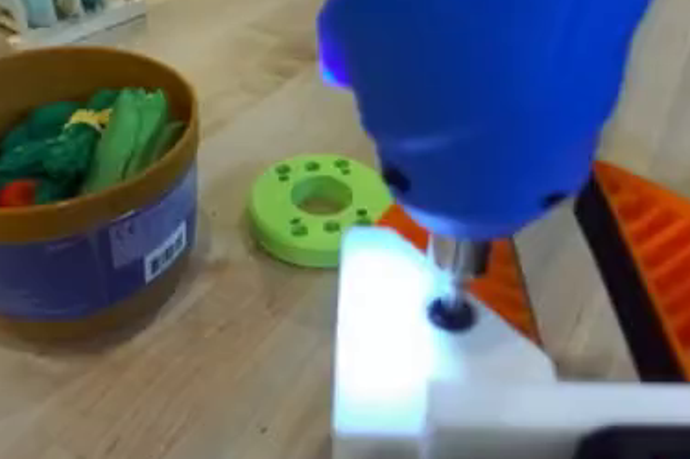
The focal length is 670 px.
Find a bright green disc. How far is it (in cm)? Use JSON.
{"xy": [318, 194], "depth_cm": 42.8}
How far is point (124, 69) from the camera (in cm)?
37.8
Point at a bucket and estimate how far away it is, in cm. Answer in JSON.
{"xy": [63, 266], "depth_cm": 29.0}
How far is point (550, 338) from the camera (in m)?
0.364
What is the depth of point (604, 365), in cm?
35.3
